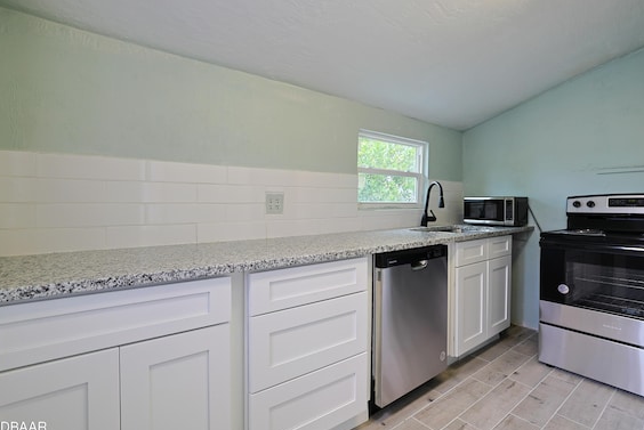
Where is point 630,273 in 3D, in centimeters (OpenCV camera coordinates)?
(179, 33, 180)

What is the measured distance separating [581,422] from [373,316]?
1164 mm

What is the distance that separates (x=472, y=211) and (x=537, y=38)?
1.39m

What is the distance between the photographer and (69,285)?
2.62ft

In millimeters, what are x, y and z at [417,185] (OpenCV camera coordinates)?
(866, -273, 2787)

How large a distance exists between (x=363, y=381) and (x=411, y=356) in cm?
35

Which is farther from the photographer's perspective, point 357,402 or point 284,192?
point 284,192

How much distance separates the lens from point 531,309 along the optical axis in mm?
2699

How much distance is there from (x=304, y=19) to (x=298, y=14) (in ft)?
0.15

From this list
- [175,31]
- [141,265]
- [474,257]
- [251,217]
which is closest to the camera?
[141,265]

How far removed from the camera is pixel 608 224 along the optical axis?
213 centimetres

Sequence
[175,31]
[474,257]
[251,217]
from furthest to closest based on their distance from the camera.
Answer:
[474,257]
[251,217]
[175,31]

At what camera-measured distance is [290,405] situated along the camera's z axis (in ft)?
4.14

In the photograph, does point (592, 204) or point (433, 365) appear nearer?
point (433, 365)

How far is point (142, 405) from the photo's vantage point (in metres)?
0.93

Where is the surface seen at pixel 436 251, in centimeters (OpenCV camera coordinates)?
(66, 21, 179)

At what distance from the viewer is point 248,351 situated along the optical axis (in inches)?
45.9

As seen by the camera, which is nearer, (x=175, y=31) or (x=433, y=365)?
(x=175, y=31)

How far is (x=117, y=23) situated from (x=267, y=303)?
1298 millimetres

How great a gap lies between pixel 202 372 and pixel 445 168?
265 cm

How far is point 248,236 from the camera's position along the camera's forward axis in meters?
1.71

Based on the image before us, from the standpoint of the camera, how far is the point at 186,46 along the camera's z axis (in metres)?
1.42

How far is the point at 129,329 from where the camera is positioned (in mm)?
908
